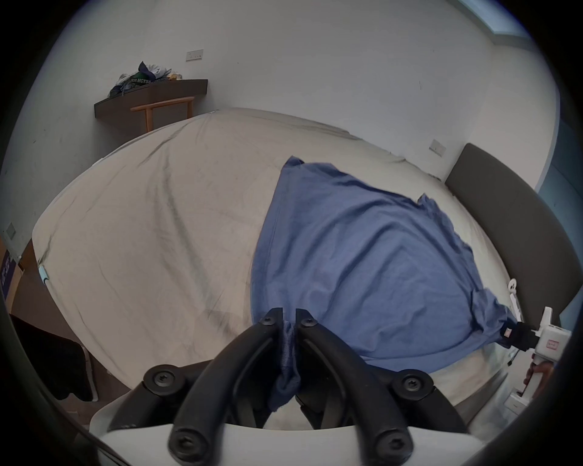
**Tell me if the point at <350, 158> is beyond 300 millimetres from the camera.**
yes

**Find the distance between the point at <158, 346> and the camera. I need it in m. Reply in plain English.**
Measured from the camera, the point at <158, 346> is 0.116 metres away.

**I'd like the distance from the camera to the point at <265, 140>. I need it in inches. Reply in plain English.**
Looking through the camera, the point at <265, 140> is about 22.4 inches away.

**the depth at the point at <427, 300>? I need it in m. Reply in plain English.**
The distance between the lens and the point at <427, 300> is 0.228 metres.

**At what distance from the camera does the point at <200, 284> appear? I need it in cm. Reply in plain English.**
The camera sees the point at <200, 284> at a depth of 17.9 centimetres.

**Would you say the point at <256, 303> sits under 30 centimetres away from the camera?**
yes

